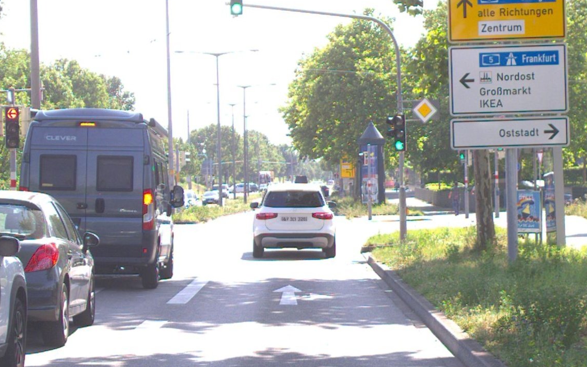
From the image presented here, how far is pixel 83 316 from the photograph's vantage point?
1740cm

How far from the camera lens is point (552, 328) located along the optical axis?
603 inches

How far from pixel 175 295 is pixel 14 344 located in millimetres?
11737

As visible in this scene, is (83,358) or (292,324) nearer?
(83,358)

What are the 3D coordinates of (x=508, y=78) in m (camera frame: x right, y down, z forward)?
(3.56, -1.73, 29.29)

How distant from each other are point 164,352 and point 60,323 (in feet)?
3.56

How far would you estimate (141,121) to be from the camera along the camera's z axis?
86.3 ft

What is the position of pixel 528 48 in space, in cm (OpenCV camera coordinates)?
(390, -223, 2928)

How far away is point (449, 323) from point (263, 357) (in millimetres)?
3501

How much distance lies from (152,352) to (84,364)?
3.86 ft

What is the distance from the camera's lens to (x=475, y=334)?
17.0 metres

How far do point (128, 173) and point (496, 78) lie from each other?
6758mm

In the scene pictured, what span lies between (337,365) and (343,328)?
4.15 metres

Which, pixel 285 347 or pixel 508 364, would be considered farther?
pixel 285 347

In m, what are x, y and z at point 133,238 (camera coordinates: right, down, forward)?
(-2.37, 0.80, 26.17)

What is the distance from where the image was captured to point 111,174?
26.2m

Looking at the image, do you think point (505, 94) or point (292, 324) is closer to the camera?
point (292, 324)

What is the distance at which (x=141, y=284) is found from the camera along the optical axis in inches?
1097

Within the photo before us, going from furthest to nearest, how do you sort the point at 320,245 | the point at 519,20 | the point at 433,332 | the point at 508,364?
the point at 320,245 > the point at 519,20 > the point at 433,332 > the point at 508,364

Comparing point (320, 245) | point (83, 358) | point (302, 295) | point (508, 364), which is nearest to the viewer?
point (508, 364)

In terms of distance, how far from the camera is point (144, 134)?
2625cm

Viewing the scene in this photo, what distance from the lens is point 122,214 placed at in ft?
85.9

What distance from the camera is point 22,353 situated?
44.8ft
